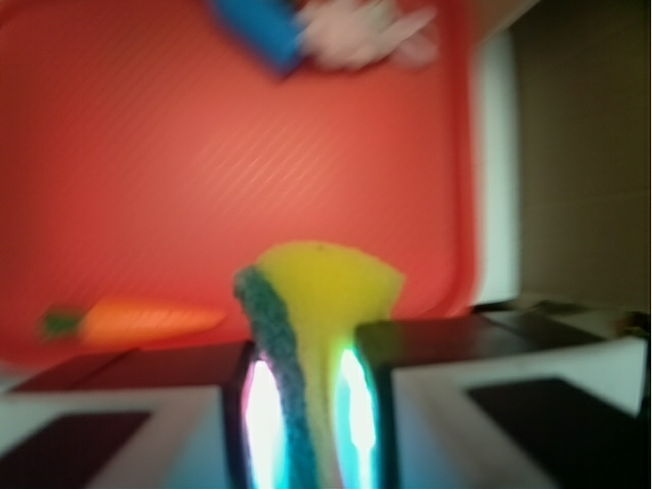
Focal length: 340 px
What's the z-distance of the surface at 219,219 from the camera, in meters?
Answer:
Estimated at 0.255 meters.
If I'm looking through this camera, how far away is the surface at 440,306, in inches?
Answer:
About 10.9 inches from the camera.
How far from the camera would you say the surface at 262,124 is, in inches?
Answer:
It's roughly 10.1 inches from the lens.
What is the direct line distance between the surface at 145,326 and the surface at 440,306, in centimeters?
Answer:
23.0 centimeters
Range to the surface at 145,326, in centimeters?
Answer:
The depth is 23.6 centimeters.
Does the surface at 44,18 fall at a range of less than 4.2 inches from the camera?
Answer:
no
